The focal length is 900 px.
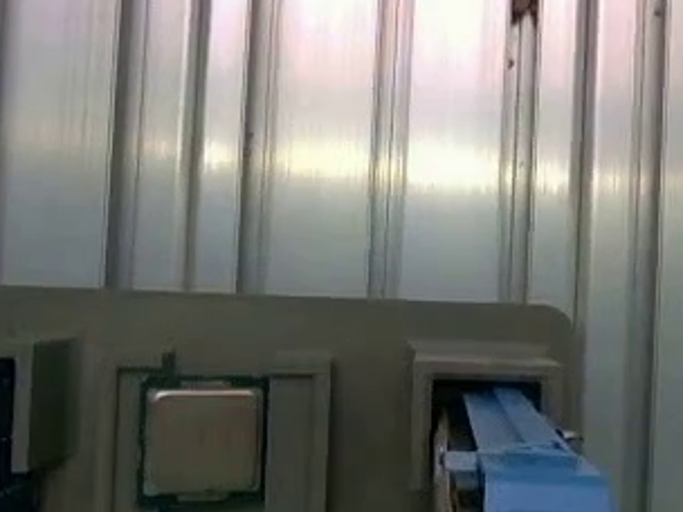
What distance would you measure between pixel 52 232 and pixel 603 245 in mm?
168

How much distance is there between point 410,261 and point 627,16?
10.2 centimetres

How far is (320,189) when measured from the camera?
277 millimetres

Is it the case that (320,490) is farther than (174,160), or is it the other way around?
(174,160)

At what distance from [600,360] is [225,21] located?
156 millimetres

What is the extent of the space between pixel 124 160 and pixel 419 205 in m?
0.091

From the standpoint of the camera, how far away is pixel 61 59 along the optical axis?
0.287 metres

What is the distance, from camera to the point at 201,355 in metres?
0.268

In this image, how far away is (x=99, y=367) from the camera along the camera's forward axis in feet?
0.881

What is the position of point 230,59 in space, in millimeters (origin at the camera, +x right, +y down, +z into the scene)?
(-33, -61, 282)

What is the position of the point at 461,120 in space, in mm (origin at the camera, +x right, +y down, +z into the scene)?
(37, -42, 274)

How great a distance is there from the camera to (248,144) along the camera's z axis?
11.07 inches

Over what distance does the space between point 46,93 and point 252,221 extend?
74 millimetres

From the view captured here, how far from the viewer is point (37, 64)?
28.8 cm

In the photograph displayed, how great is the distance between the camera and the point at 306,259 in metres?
0.277

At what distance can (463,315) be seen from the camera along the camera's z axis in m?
0.263

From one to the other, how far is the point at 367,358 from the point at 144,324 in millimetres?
66

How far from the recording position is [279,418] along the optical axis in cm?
26.1

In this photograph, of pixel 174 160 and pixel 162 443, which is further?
pixel 174 160

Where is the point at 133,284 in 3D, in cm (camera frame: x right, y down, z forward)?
(-6.2, 0.9, 28.3)
